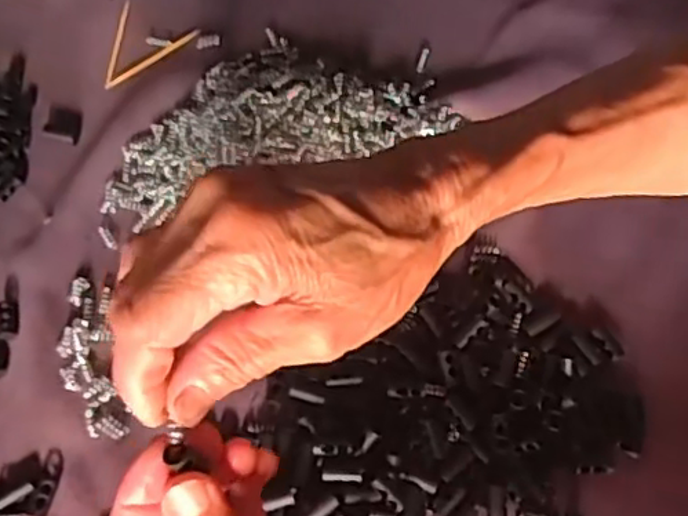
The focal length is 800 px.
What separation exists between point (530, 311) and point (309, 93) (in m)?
0.161

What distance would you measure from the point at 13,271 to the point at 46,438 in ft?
0.288

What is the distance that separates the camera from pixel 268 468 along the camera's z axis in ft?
0.908

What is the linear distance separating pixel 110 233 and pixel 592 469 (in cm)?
26.4

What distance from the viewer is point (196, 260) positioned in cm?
21.6

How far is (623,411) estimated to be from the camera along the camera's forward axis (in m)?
0.374

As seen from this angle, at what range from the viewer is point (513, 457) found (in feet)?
1.185

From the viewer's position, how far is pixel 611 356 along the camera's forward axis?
38.4 cm

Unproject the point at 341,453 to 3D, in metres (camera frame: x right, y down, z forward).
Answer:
(-0.001, 0.089, 0.361)

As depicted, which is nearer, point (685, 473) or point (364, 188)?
point (364, 188)

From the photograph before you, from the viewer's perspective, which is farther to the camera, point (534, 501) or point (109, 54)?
point (109, 54)

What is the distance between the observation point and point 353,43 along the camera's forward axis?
462 millimetres

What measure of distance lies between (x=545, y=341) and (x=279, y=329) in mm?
196

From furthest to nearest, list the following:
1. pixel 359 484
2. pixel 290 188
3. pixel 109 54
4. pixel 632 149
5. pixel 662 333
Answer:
pixel 109 54 > pixel 662 333 > pixel 359 484 > pixel 632 149 > pixel 290 188

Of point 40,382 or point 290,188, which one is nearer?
point 290,188

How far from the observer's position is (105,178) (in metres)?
0.422

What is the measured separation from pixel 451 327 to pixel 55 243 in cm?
20.5

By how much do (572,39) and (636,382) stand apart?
0.649 ft

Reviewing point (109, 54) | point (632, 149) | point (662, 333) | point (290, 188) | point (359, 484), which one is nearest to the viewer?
point (290, 188)

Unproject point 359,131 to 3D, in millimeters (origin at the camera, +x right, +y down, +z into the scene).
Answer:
(8, -67, 421)

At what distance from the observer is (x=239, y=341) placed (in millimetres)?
236

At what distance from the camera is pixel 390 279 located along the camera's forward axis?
236mm

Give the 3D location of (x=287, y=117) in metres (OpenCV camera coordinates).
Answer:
(-0.030, -0.073, 0.416)
